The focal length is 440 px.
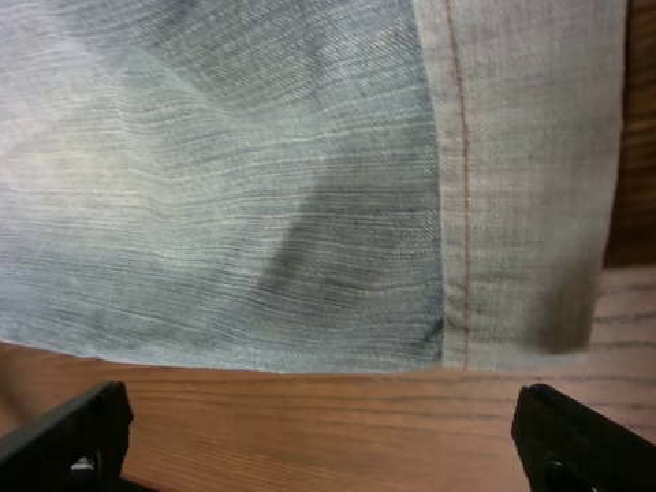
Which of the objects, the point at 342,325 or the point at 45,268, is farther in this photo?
the point at 45,268

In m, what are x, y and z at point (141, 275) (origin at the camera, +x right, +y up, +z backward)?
(-0.078, -0.012, -0.184)

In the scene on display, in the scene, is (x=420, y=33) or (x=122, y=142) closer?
(x=420, y=33)

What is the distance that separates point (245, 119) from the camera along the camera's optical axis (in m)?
0.123

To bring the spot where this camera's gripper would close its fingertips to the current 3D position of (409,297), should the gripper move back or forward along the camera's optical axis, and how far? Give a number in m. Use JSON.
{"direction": "forward", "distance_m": 0.022}

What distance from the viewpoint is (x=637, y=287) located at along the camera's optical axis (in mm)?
103

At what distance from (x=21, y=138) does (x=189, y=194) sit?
3.32 inches

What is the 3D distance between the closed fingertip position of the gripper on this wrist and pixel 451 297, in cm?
4.2

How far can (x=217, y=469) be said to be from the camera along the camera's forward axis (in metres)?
0.276

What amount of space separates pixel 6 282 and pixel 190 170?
0.502 ft

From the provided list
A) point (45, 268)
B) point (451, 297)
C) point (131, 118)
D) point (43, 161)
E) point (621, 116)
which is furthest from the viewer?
point (45, 268)

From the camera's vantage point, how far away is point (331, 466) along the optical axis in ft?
0.694

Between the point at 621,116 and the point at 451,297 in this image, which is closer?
the point at 621,116

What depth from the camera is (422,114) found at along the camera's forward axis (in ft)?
0.336

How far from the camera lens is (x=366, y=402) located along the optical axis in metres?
0.172

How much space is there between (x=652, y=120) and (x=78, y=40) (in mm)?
151

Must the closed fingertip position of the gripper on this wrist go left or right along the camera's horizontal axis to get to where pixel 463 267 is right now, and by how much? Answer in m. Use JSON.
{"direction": "right", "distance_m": 0.034}

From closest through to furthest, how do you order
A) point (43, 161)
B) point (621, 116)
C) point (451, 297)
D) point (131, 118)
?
1. point (621, 116)
2. point (451, 297)
3. point (131, 118)
4. point (43, 161)

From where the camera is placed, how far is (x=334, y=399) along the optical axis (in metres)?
0.182

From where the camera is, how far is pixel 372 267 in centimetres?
12.1

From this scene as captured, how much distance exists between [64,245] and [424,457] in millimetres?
180

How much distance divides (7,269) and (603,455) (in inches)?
10.13

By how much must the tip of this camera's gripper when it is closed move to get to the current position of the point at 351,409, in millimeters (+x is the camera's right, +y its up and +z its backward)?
(11, -32, -84)

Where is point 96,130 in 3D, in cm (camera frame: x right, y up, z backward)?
(-8.1, 4.1, -15.3)

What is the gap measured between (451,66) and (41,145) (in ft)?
0.524

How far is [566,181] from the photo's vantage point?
0.094 m

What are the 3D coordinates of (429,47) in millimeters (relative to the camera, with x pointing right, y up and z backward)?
(21, 42, -93)
